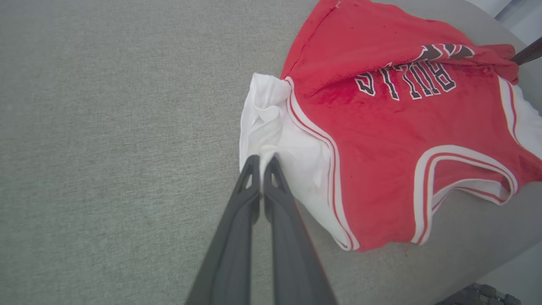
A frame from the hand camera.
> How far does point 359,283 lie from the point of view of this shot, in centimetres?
Around 16.3 cm
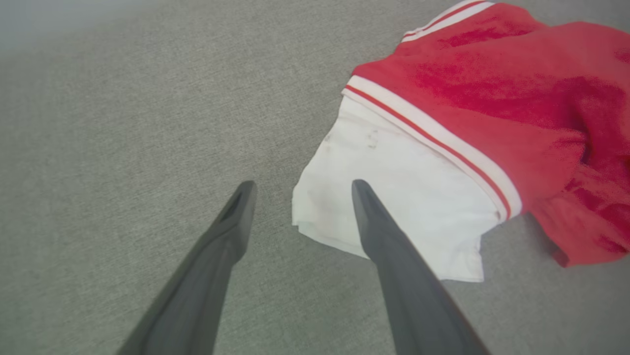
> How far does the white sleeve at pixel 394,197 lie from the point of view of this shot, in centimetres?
Around 15.7 cm
